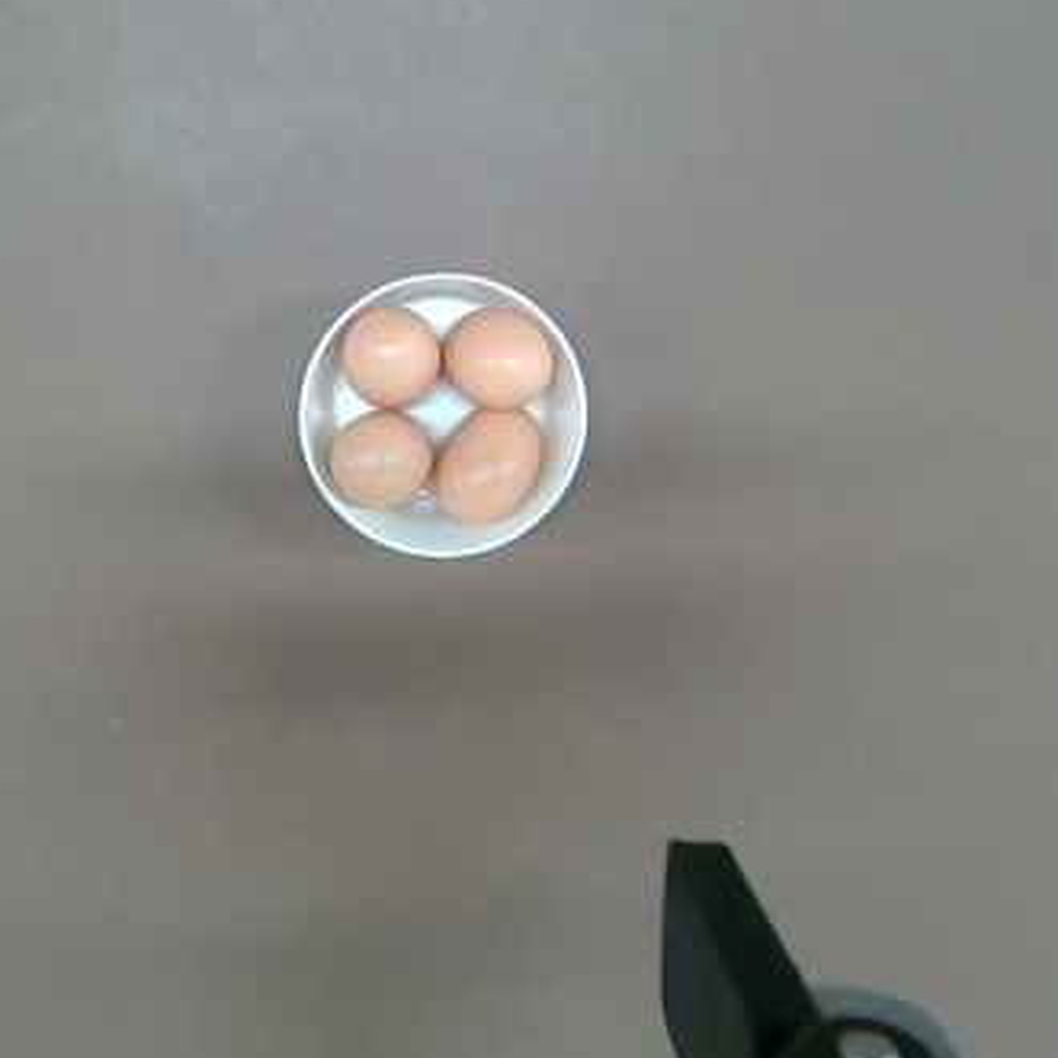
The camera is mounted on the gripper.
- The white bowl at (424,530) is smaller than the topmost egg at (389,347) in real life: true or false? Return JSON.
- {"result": "false"}
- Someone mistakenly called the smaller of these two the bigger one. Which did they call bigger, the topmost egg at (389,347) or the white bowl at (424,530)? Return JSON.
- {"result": "the topmost egg"}
